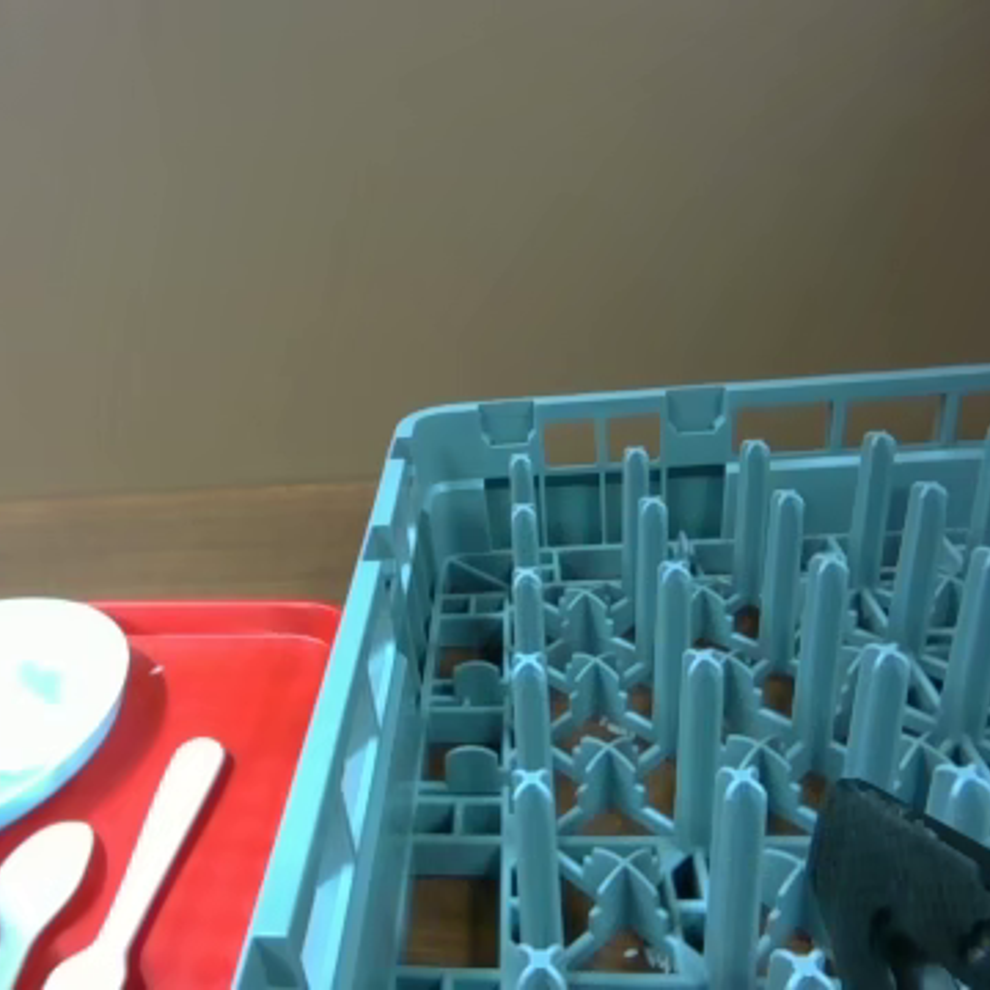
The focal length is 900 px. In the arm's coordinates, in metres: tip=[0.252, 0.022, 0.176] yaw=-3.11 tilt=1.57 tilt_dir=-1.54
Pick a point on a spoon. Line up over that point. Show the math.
Spoon: at (171, 809)
Spot straight below the gripper: below the image
Offset right in the image ≈ -0.111 m
Offset up in the image ≈ 0.200 m
Image right, in the arm's axes = (cos(yaw), sin(yaw)) = (cos(-3.11), sin(-3.11)) = (-1.000, -0.032)
Image up, in the arm's axes = (-sin(yaw), cos(yaw)) = (0.032, -1.000)
Move = offset right × image right + offset up × image up = -0.111 × (-1.000, -0.032) + 0.200 × (0.032, -1.000) = (0.117, -0.196) m
New position = tip + move = (0.252, 0.022) + (0.117, -0.196) = (0.369, -0.174) m
Distance to move = √(0.117² + (-0.196)²) = 0.228 m
Lined up before the move (within 0.02 m)? 0.228 ≥ 0.02, so no
